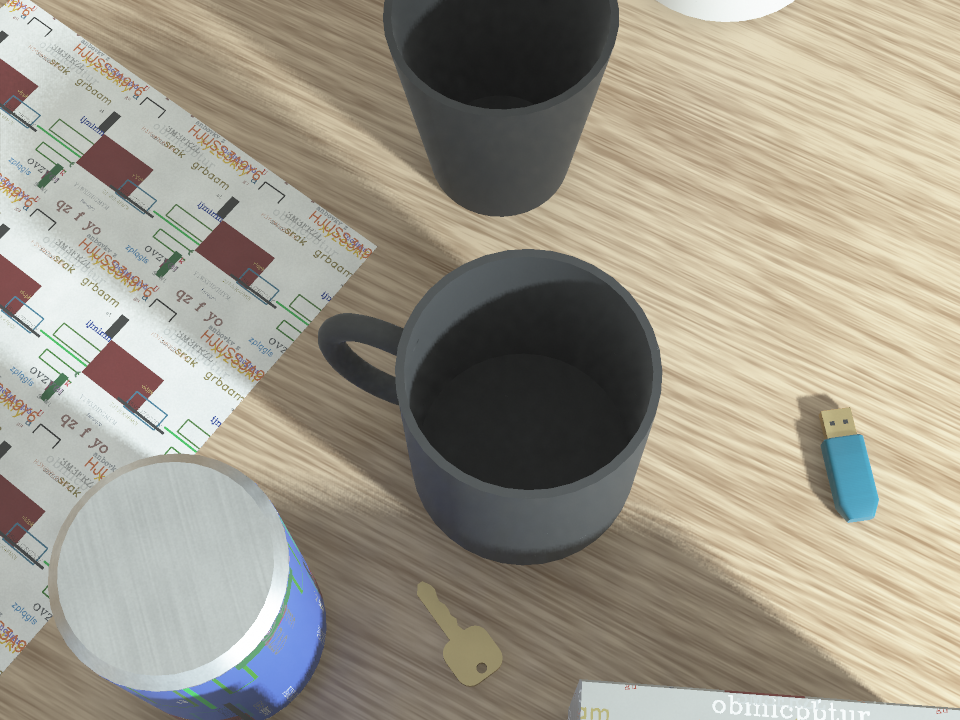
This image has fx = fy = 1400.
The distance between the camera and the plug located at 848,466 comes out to 53.8 centimetres.
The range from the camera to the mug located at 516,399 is 55.5 centimetres.
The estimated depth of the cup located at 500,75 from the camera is 59.4 centimetres.
